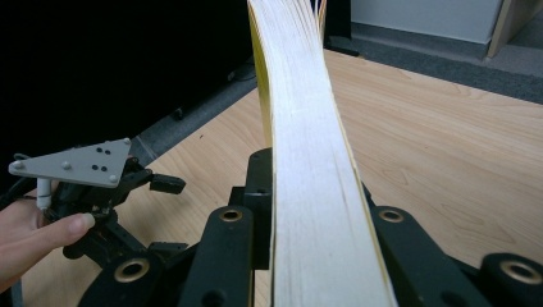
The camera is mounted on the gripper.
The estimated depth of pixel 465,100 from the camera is 360 mm.
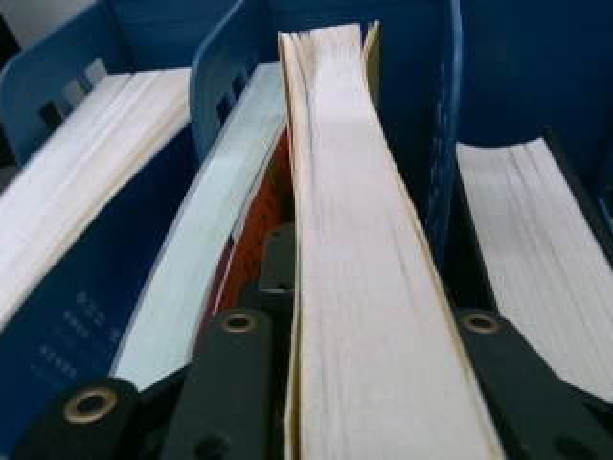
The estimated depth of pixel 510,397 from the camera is 58 mm.
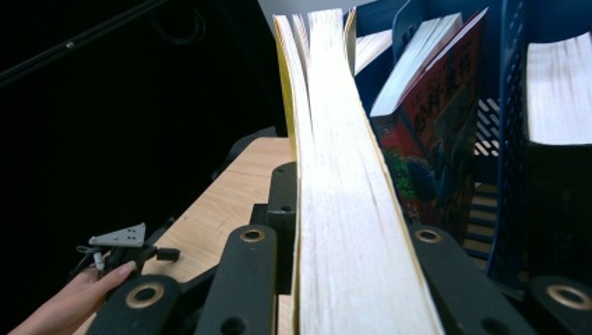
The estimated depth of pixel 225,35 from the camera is 1589 mm.
